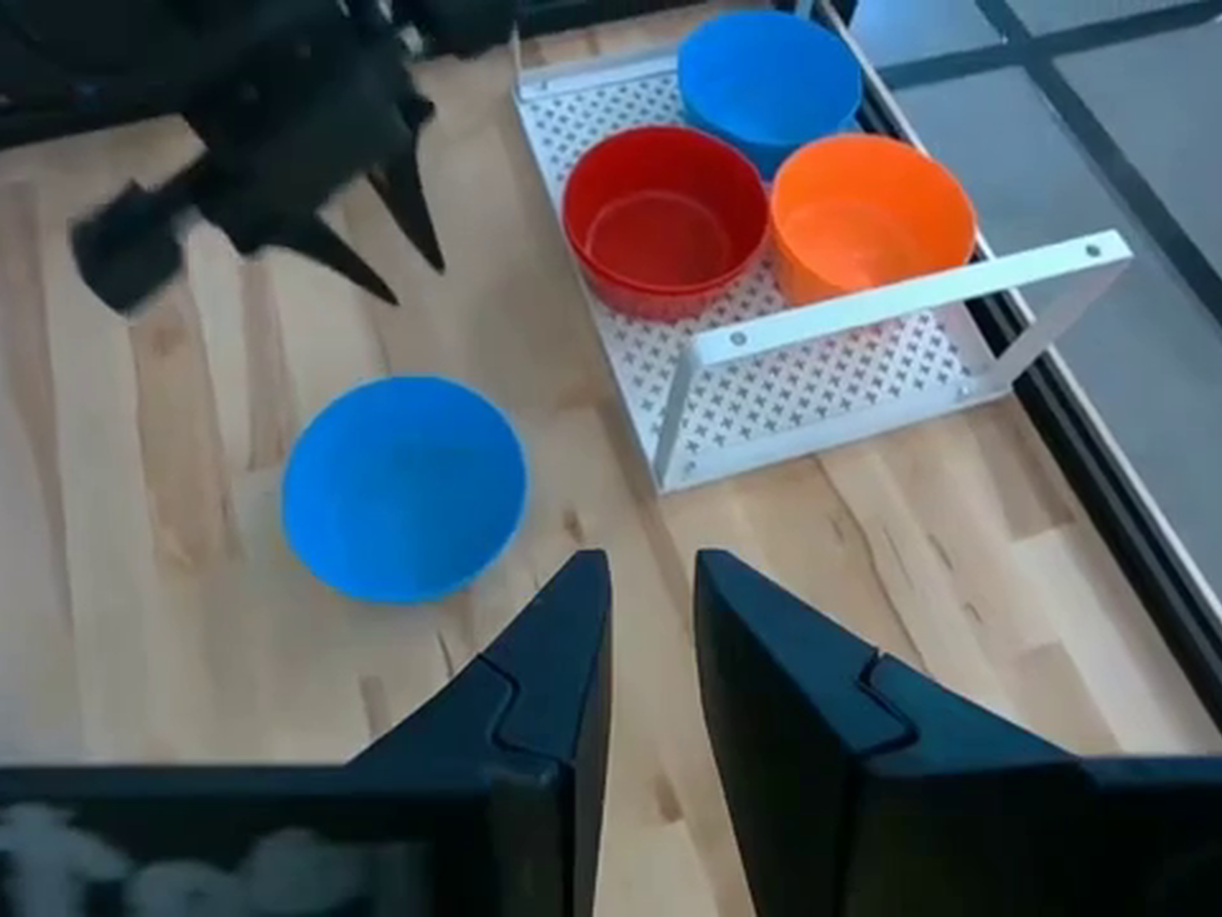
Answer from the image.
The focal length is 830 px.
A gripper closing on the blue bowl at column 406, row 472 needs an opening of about 0.119 m.
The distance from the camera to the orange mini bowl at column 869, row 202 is 0.522 m.
